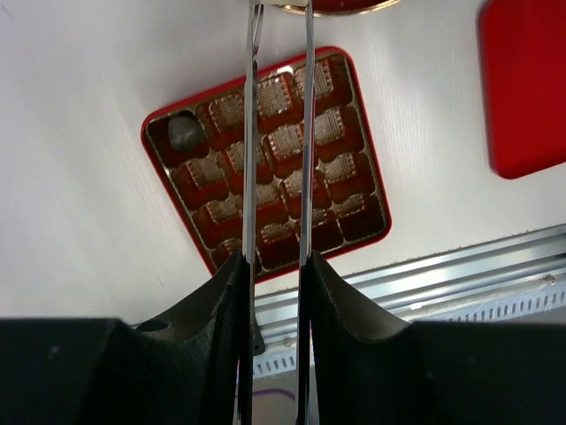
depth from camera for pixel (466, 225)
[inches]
16.0 in
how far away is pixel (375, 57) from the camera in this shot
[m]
0.323 m
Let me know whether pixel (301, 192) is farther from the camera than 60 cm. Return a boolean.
False
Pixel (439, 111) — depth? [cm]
34.9 cm
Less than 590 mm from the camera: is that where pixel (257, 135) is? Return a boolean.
True
